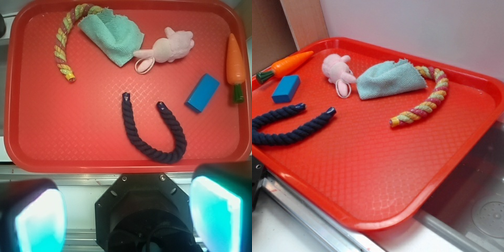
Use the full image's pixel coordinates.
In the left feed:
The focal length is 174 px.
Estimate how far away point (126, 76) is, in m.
0.291
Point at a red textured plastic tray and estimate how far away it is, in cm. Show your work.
Location: (49, 131)
Edges: (5, 86), (250, 86)
Span in the image = 250 - 5 = 245 px
True span ≈ 40.9 cm
Distance = focal length × true span / span in the image = 174 × 40.9 / 245 = 29.0 cm
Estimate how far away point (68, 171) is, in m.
0.273
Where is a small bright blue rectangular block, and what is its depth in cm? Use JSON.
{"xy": [203, 92], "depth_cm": 27.7}
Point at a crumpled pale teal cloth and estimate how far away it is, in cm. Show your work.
Location: (114, 32)
Edges: (95, 14), (133, 52)
Span in the image = √((133 - 95)² + (52 - 14)²) = 54 px
True span ≈ 8.3 cm
Distance = focal length × true span / span in the image = 174 × 8.3 / 54 = 26.7 cm
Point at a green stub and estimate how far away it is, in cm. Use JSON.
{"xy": [238, 94], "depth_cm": 26.9}
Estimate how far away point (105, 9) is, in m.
0.269
